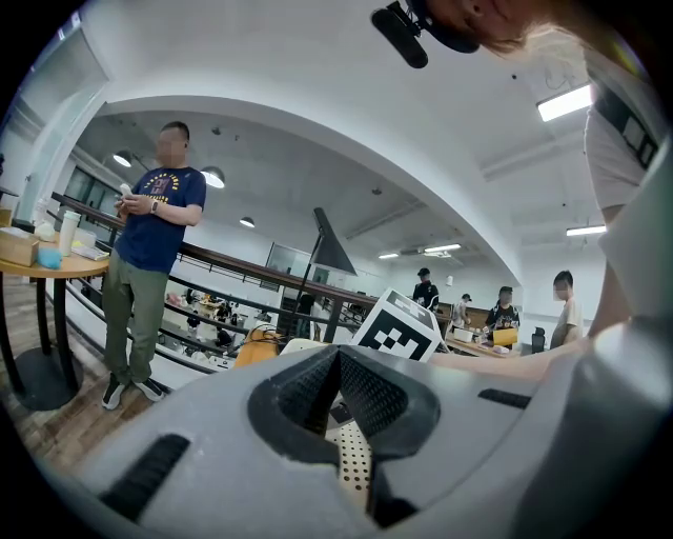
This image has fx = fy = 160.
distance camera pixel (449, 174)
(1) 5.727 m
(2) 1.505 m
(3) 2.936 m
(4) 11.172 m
(2) 1.505 m
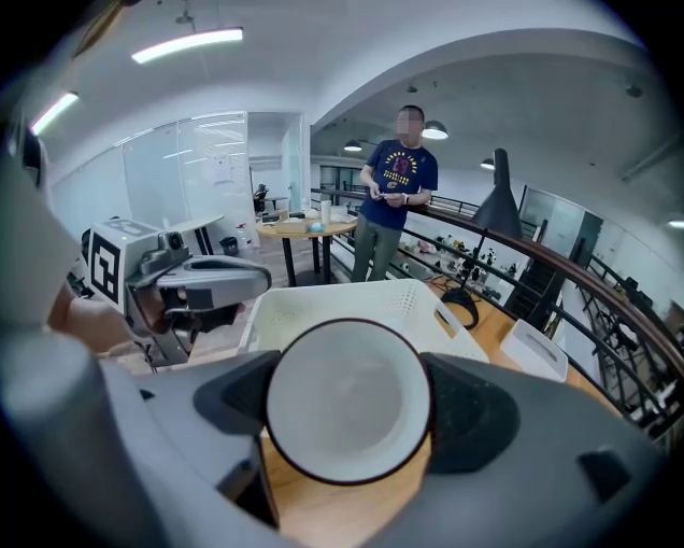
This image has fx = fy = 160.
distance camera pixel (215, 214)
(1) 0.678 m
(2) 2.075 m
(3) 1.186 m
(2) 2.075 m
